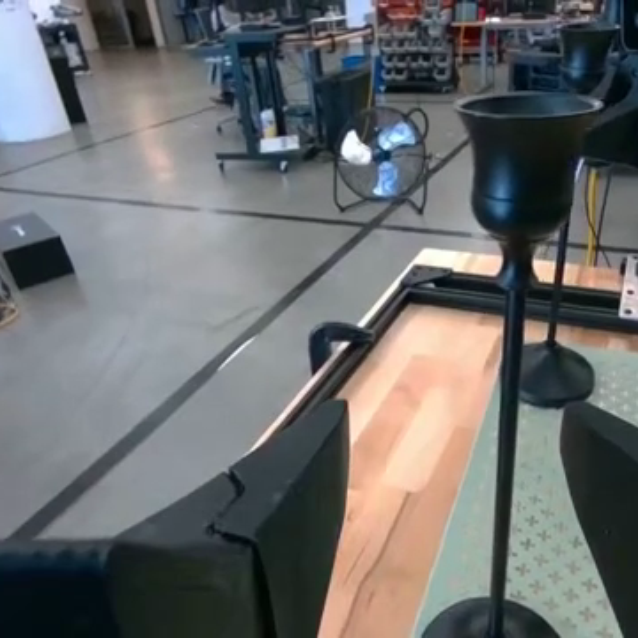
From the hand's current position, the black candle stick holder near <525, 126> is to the right.
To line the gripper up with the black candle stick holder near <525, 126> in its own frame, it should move 1.9cm right and 5.3cm up.
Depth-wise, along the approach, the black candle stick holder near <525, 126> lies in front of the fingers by 5.4cm.
